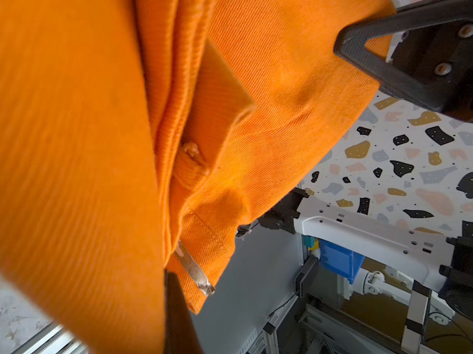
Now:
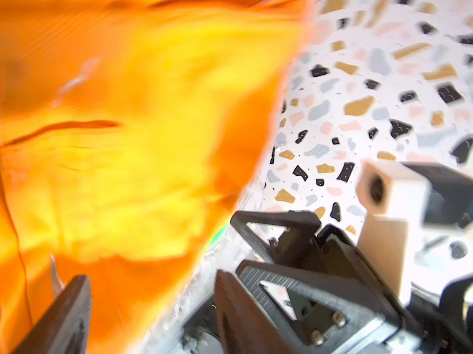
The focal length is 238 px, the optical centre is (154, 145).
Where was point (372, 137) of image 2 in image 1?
out of view
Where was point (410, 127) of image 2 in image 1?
out of view
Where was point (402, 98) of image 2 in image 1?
out of view
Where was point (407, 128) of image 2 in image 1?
out of view
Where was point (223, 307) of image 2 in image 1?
on the gripper
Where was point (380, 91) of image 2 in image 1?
out of view
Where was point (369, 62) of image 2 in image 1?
out of view
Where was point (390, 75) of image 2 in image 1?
out of view
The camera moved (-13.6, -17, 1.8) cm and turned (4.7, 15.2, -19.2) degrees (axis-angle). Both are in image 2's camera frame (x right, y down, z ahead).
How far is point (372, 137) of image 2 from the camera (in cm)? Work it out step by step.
Match in image 1: out of view, so can't triangulate
Depth ~ 59.4 cm
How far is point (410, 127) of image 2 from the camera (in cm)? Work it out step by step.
Match in image 1: out of view, so can't triangulate
Depth ~ 54.6 cm
